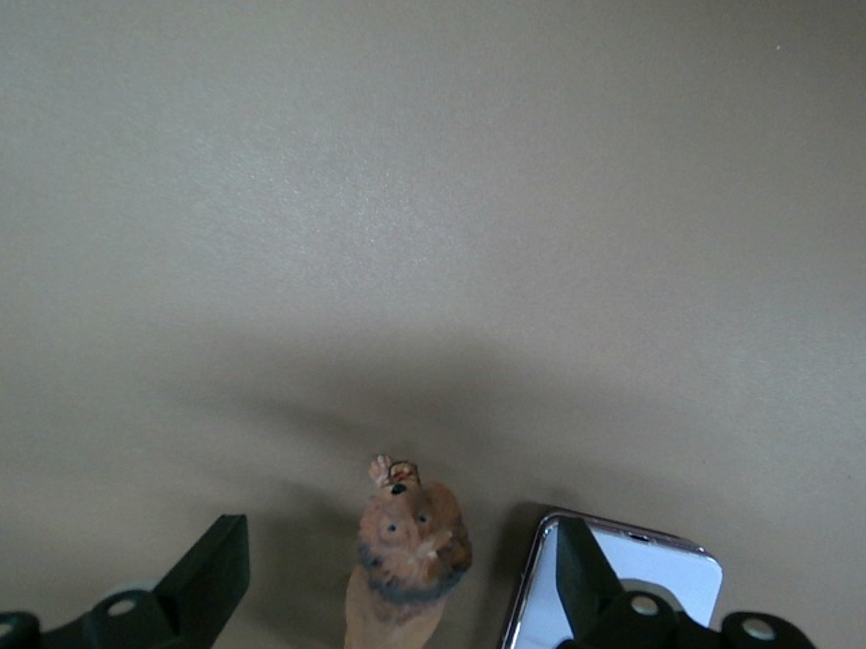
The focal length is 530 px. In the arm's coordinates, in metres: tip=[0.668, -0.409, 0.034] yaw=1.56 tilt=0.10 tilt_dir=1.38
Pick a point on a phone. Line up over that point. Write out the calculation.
Phone: at (650, 575)
Spot straight below the gripper: (404, 528)
Gap right in the image: about 0.097 m
Gap up in the image: about -0.040 m
Image right, in the arm's axes = (cos(yaw), sin(yaw)) = (cos(1.56), sin(1.56)) = (0.011, 1.000)
Image up, in the arm's axes = (-sin(yaw), cos(yaw)) = (-1.000, 0.011)
Move = gap right * image right + gap up * image up = 0.097 * (0.011, 1.000) + (-0.040) * (-1.000, 0.011) = (0.041, 0.097) m
Goal = tip + move = (0.668, -0.409) + (0.041, 0.097) = (0.709, -0.312) m
Distance to move = sqrt(0.041^2 + 0.097^2) = 0.105 m
Lined up to begin with (within 0.02 m)? 0.105 >= 0.02, so no
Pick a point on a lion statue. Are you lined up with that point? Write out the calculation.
Lion statue: at (406, 559)
Spot straight below the gripper: (404, 528)
Gap right in the image: about 0.000 m
Gap up in the image: about 0.008 m (as if seen from straight overhead; perspective puts the point's pixel below the landing spot)
Image right, in the arm's axes = (cos(yaw), sin(yaw)) = (cos(1.56), sin(1.56)) = (0.011, 1.000)
Image up, in the arm's axes = (-sin(yaw), cos(yaw)) = (-1.000, 0.011)
Move = gap right * image right + gap up * image up = 0.000 * (0.011, 1.000) + 0.008 * (-1.000, 0.011) = (-0.008, 0.000) m
Goal = tip + move = (0.668, -0.409) + (-0.008, 0.000) = (0.660, -0.409) m
Distance to move = sqrt((-0.008)^2 + 0.000^2) = 0.008 m
Lined up (within 0.02 m)? 0.008 < 0.02, so yes
